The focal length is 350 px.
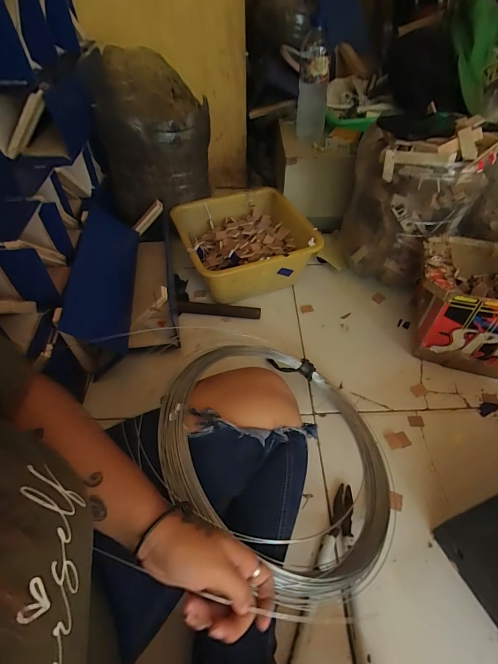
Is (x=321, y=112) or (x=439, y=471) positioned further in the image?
(x=321, y=112)

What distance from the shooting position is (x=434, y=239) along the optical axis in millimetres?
611

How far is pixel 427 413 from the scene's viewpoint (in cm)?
59.3

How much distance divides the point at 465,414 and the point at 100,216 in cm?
77.8

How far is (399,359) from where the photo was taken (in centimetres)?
67.4

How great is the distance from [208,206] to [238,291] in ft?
0.810

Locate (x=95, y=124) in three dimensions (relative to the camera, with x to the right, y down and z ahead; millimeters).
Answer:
(-327, -441, 739)

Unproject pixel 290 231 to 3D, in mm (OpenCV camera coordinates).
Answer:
(96, -233, 801)

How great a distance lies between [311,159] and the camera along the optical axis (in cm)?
81.3

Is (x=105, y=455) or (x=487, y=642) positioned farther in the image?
(x=487, y=642)

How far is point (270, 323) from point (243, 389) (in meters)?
0.333

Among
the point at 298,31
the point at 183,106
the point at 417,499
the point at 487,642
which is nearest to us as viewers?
the point at 487,642

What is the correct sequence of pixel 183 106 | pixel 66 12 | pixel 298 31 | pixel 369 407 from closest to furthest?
1. pixel 369 407
2. pixel 66 12
3. pixel 183 106
4. pixel 298 31

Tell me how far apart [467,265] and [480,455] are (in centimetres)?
34.2

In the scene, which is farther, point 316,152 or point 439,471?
point 316,152

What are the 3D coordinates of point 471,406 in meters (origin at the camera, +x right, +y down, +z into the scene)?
(0.385, 0.129, 0.599)

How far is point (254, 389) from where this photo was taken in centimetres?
44.6

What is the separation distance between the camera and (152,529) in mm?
290

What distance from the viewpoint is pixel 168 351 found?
67.0 cm

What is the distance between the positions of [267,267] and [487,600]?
0.579 metres

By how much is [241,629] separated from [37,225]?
2.113 ft

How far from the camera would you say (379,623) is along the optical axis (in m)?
0.416

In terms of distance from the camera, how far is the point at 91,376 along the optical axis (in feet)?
2.081
